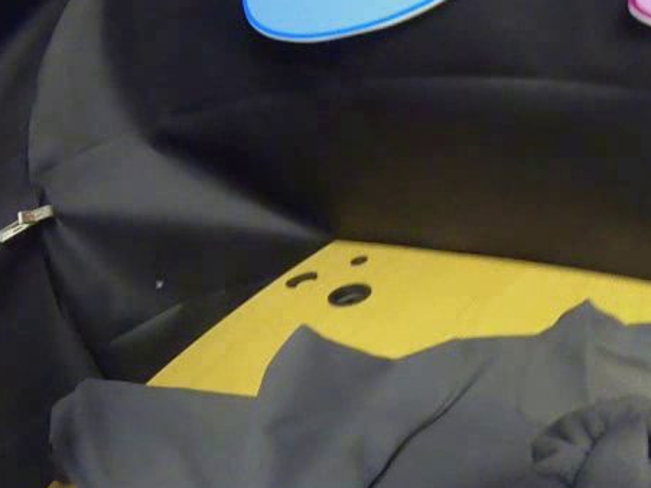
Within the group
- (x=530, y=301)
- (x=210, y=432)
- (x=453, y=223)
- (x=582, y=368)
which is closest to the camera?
(x=582, y=368)

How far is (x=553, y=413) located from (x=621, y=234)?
233mm

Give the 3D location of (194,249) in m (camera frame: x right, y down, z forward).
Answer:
(-0.210, -0.004, 0.712)

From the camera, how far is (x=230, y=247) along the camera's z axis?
70.4cm

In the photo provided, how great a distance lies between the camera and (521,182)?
42.5cm

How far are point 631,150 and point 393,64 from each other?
0.239 metres

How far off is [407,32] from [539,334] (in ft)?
1.121

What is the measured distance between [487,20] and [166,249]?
0.556 metres

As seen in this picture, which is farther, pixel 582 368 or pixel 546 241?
pixel 546 241

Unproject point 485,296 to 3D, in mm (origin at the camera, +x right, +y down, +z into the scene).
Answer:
(167, 62, 457)

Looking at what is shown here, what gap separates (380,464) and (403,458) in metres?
0.022

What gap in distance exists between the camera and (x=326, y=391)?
337 mm

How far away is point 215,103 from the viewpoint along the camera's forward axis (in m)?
0.585

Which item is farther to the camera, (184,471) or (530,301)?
(530,301)

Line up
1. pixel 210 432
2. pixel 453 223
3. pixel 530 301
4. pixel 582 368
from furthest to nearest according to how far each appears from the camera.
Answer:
pixel 453 223 > pixel 530 301 > pixel 210 432 > pixel 582 368

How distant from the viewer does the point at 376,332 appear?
44.5cm

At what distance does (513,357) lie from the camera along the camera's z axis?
1.128 ft

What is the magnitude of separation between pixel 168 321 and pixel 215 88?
415mm

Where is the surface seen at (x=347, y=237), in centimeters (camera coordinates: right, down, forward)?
(3.0, -0.9, 64.3)

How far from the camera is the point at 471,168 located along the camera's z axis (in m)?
0.450

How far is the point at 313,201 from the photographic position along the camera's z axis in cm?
62.4

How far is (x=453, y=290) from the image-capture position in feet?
1.587

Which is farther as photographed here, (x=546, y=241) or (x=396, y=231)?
(x=396, y=231)
